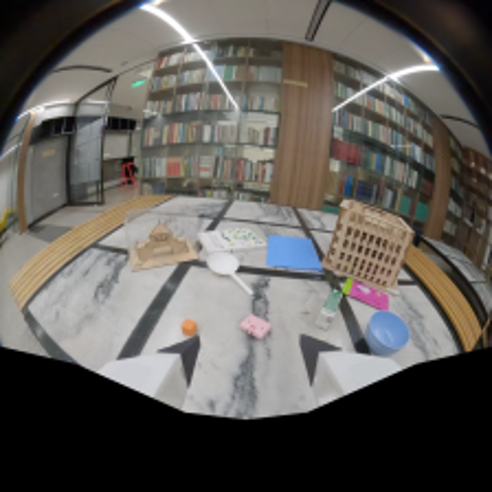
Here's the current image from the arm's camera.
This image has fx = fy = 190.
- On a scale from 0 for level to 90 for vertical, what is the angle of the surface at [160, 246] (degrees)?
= 88
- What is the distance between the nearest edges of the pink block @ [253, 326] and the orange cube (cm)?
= 11
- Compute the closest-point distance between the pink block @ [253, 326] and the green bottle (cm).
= 13
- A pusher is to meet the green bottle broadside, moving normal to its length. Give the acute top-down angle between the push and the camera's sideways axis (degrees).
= 34
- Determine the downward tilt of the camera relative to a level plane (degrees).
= 25
